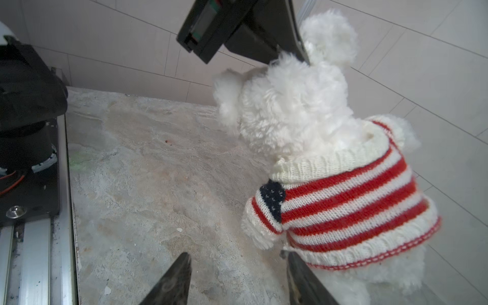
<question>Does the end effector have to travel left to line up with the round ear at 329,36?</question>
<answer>No.</answer>
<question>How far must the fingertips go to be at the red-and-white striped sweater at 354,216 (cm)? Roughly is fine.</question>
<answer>9</answer>
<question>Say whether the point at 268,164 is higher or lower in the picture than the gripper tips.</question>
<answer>Higher.</answer>
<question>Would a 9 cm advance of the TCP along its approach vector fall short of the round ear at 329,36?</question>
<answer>Yes.</answer>
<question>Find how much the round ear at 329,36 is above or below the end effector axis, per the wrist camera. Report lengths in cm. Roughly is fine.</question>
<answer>up 11</answer>
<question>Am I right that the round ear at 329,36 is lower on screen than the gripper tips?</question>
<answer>No.</answer>
